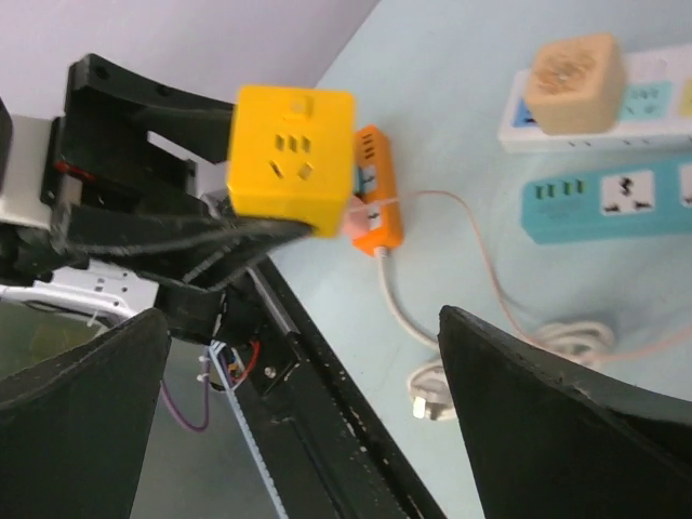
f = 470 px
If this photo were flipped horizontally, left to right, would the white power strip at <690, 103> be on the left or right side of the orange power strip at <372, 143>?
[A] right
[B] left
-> B
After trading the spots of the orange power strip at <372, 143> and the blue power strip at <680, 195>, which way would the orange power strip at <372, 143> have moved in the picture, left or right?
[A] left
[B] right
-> B
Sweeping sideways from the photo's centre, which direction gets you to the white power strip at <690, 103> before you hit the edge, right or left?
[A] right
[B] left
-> A
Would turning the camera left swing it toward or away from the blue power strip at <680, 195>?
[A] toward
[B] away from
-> B
